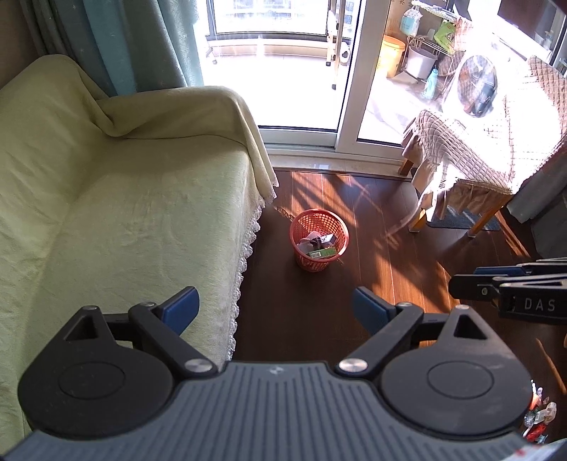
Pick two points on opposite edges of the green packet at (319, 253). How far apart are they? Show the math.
True span ≈ 10.3 cm
Endpoints: (309, 256), (336, 250)
Span in the image = √((336 − 309)² + (256 − 250)²) = 28 px
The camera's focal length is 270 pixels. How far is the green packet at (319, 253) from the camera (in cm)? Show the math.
Distance from the camera = focal length × true span ÷ span in the image = 270 × 10.3 ÷ 28 = 99.3 cm
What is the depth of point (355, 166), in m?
1.285
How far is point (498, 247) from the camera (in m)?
1.067
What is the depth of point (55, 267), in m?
0.581
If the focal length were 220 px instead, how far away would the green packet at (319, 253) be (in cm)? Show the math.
Distance from the camera = focal length × true span ÷ span in the image = 220 × 10.3 ÷ 28 = 80.9 cm
